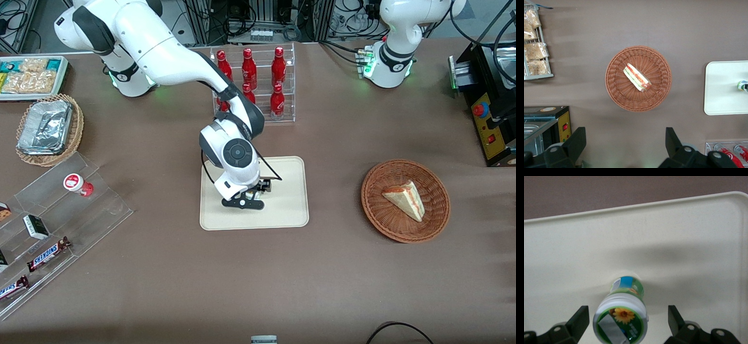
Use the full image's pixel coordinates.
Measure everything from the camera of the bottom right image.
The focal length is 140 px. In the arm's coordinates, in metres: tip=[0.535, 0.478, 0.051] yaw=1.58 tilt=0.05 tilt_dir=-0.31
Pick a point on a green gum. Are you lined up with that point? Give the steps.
Green gum: pixel (623, 316)
Going straight down, the gripper lands at: (629, 306)
Error right in the picture ≈ -0.002 m
Error up in the picture ≈ 0.005 m (measured in the arm's xy plane; from this camera angle, the point appears below the landing spot)
Picture right, in the arm's axes = (cos(yaw), sin(yaw)) = (cos(1.58), sin(1.58)) = (-0.009, 1.000)
Picture up, in the arm's axes = (-sin(yaw), cos(yaw)) = (-1.000, -0.009)
Move = error right × picture right + error up × picture up = -0.002 × (-0.009, 1.000) + 0.005 × (-1.000, -0.009) = (-0.005, -0.002) m
New position = tip + move = (0.535, 0.478) + (-0.005, -0.002) = (0.530, 0.476) m
Length of the move = √((-0.005)² + (-0.002)²) = 0.005 m
Lined up (within 0.02 m)? 0.005 < 0.02, so yes
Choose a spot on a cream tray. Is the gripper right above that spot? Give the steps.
Cream tray: pixel (681, 229)
Going straight down, the gripper lands at: (629, 306)
Error right in the picture ≈ 0.075 m
Error up in the picture ≈ 0.087 m
Picture right, in the arm's axes = (cos(yaw), sin(yaw)) = (cos(1.58), sin(1.58)) = (-0.009, 1.000)
Picture up, in the arm's axes = (-sin(yaw), cos(yaw)) = (-1.000, -0.009)
Move = error right × picture right + error up × picture up = 0.075 × (-0.009, 1.000) + 0.087 × (-1.000, -0.009) = (-0.088, 0.074) m
New position = tip + move = (0.535, 0.478) + (-0.088, 0.074) = (0.447, 0.552) m
Length of the move = √((-0.088)² + 0.074²) = 0.115 m
Lined up (within 0.02 m)? 0.115 ≥ 0.02, so no
